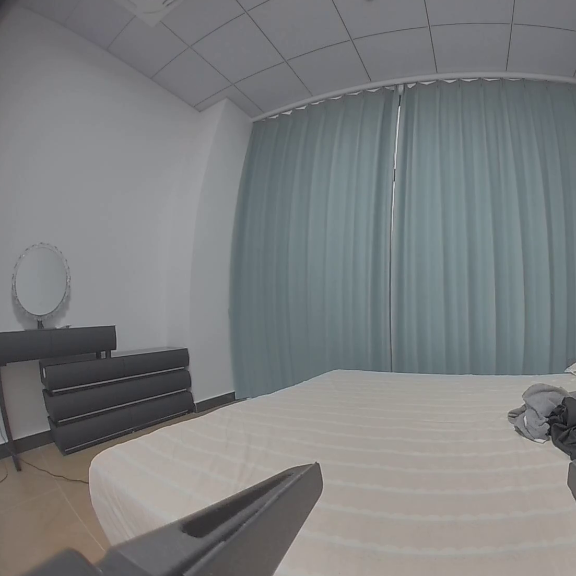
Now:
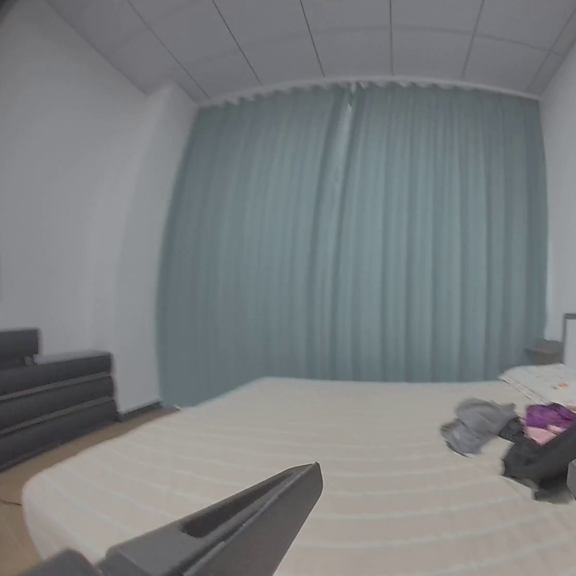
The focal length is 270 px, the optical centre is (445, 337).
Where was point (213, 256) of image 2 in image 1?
[282, 259]
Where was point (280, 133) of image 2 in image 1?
[336, 141]
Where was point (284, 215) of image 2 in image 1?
[347, 218]
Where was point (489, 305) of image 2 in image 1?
[553, 296]
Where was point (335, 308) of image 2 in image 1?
[400, 303]
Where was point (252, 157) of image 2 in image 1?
[312, 166]
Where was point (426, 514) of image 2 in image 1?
[496, 493]
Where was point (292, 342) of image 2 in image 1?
[360, 337]
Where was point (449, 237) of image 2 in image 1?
[509, 229]
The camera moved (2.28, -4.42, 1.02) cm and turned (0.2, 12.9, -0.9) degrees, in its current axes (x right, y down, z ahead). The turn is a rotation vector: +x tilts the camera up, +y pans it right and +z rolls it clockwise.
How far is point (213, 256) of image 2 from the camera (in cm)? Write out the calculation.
In image 1: (282, 259)
Lens distortion: too large to triangulate
Depth ≈ 167.4 cm
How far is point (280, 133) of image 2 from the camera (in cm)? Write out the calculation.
In image 1: (336, 141)
Lens distortion: too large to triangulate
Depth ≈ 169.5 cm
